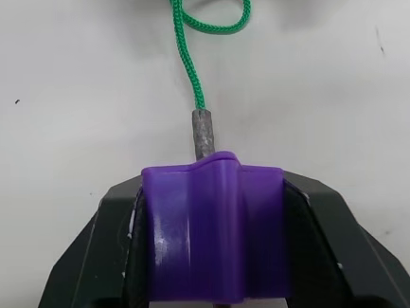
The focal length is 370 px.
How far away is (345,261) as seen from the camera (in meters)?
0.06

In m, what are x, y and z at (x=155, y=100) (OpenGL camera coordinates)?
(-0.016, 0.017, -0.117)

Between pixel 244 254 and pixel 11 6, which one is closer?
pixel 244 254

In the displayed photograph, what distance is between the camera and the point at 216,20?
0.13 m

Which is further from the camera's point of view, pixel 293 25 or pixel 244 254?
pixel 293 25

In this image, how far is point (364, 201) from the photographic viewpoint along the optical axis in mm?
109

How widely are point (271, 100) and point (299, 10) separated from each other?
0.120ft

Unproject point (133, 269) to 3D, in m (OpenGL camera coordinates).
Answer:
(-0.013, -0.021, -0.066)

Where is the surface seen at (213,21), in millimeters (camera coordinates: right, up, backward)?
(3, 45, -126)

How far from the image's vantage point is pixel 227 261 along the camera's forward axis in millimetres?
75

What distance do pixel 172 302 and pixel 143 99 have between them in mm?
63

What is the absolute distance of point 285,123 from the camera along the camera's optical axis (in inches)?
4.52

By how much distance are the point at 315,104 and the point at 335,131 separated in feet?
0.03

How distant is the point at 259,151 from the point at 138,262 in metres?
0.05

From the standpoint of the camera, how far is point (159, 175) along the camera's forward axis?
8.5cm

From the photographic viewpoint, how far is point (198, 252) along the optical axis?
3.09 inches

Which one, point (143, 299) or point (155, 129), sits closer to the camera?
point (143, 299)

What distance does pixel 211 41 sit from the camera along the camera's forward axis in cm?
12.3

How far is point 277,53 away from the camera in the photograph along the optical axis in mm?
123

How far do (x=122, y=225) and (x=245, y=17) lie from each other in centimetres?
8.6

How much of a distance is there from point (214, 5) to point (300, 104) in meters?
0.05
